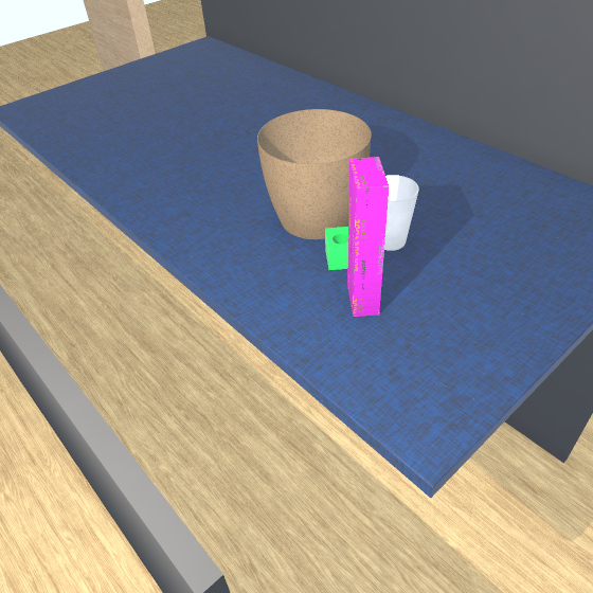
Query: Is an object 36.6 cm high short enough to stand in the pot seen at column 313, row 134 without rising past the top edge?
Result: No
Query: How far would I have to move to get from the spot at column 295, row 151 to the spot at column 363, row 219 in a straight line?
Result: Approx. 38.4 cm
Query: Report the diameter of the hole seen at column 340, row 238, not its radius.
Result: Approx. 2.8 cm
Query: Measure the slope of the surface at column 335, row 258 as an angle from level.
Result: Approx. 90°
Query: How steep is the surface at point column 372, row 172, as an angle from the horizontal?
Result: Approx. 0°
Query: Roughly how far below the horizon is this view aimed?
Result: Approx. 44°
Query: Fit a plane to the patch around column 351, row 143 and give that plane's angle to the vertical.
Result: Approx. 6°
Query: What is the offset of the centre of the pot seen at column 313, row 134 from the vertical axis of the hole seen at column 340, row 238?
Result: Approx. 14.1 cm
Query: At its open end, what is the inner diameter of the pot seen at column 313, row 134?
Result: Approx. 19.6 cm
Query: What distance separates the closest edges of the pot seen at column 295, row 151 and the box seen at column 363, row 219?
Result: Approx. 10.5 cm
